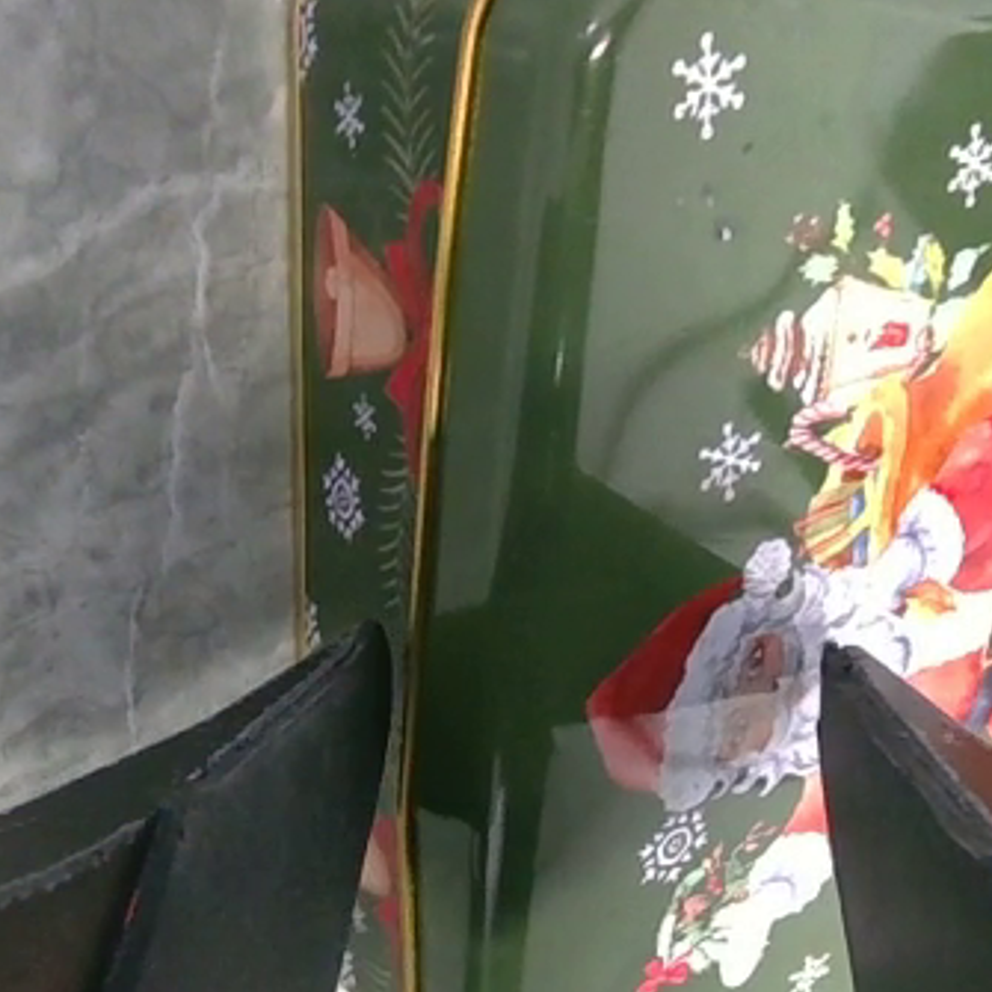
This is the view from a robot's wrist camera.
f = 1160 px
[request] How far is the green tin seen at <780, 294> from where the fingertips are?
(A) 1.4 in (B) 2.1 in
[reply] B
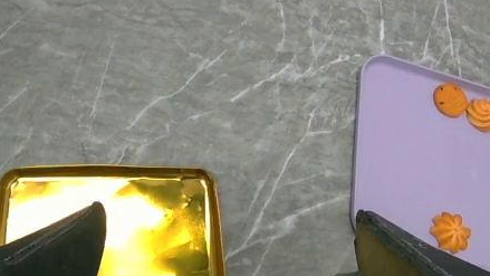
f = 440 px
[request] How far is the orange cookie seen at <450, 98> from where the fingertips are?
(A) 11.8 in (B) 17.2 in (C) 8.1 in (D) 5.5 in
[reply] B
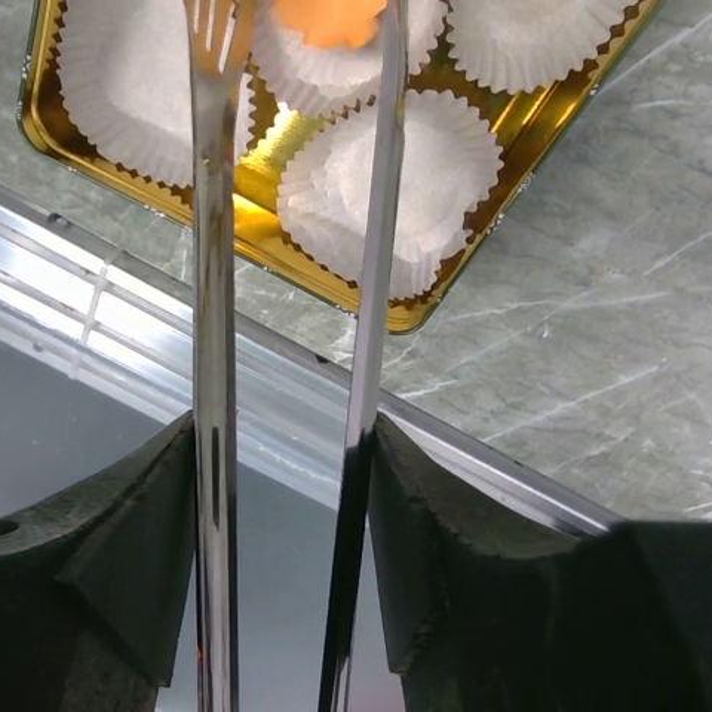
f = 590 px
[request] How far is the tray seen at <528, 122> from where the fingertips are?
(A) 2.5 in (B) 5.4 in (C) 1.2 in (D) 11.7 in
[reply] B
